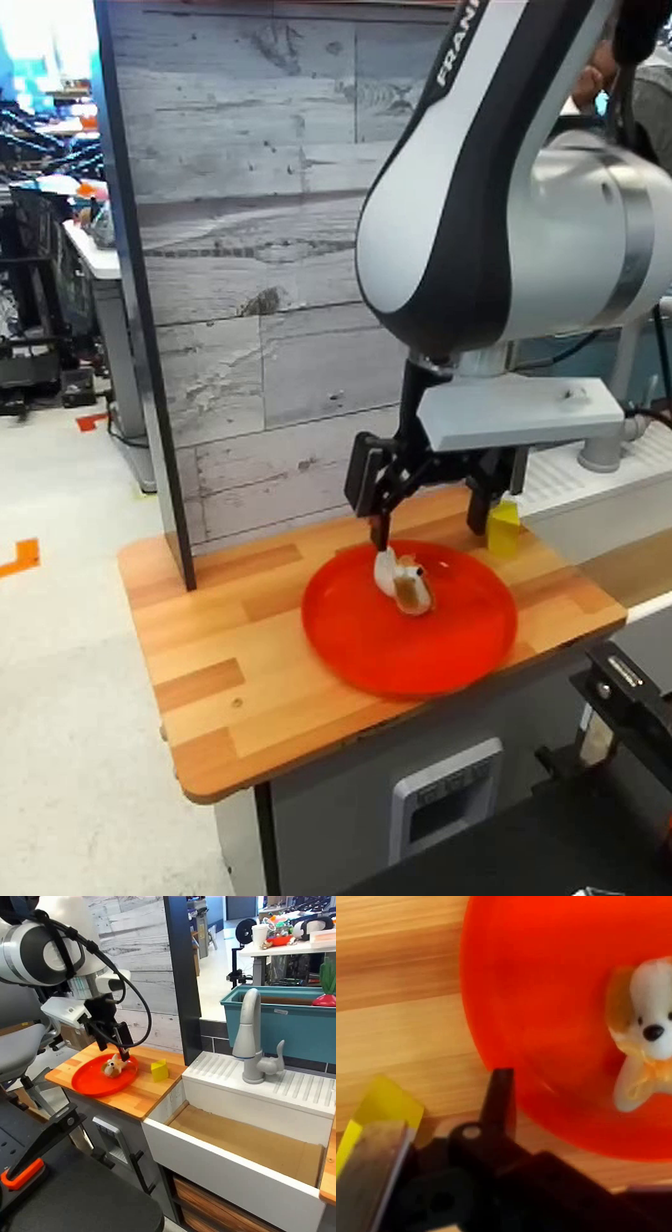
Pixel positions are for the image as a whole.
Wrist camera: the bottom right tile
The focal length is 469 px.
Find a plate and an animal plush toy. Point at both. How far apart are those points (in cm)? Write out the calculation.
Plate: at (552, 929), depth ≈ 20.4 cm
Animal plush toy: at (663, 1046), depth ≈ 19.7 cm
Difference across the image ≈ 6.9 cm
Depth difference = 20.4 - 19.7 = 0.7 cm
Straight-line distance = √(difference across the image² + depth difference²) = √(6.9² + 0.7²) = 6.9 cm
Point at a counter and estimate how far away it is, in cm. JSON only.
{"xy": [392, 1038], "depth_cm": 22.3}
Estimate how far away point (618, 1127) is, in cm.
23.2
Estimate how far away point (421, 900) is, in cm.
20.2
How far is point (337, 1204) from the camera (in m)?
0.089
